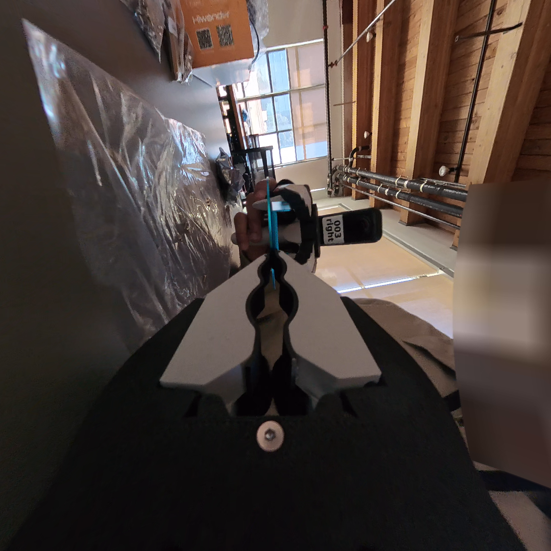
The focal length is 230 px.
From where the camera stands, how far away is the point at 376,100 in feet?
13.467

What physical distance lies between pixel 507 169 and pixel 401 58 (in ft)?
9.245

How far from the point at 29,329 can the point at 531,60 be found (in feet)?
11.449

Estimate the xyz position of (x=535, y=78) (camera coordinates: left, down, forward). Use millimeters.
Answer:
(-2284, -1734, 2034)

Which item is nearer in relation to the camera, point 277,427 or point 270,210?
point 277,427

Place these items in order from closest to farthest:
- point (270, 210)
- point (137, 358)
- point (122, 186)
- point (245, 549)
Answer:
point (245, 549) < point (137, 358) < point (122, 186) < point (270, 210)

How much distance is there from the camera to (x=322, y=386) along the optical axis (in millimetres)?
67

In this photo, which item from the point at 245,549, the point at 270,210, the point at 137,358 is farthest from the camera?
the point at 270,210

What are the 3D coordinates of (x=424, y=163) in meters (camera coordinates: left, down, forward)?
(-2.237, -1.689, 3.475)

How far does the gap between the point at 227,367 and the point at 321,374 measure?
0.090 ft

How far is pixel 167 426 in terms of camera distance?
0.168ft

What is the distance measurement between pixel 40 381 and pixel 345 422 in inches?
3.07

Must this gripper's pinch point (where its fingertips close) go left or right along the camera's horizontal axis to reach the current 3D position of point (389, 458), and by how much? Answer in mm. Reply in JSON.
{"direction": "right", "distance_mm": 23}

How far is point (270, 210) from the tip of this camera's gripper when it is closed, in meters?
0.030

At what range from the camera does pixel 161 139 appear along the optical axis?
14.7 centimetres

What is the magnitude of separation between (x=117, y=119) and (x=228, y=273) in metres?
0.238

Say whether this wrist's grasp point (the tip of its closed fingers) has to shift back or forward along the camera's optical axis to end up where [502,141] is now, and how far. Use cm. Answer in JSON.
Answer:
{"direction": "forward", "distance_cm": 210.6}

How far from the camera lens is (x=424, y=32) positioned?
2.855m

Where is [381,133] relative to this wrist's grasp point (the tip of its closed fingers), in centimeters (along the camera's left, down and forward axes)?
(-197.0, -262.8, 414.3)

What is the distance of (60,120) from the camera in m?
0.061

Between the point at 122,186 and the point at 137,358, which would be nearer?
the point at 137,358

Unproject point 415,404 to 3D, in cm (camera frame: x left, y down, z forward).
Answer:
(-3.6, 3.3, 5.9)

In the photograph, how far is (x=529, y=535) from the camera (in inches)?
6.89

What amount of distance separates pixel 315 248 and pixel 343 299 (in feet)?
0.670

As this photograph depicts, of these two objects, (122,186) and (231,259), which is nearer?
(122,186)

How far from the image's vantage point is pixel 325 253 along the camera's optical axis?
368.6 cm

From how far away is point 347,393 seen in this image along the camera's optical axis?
0.203 ft
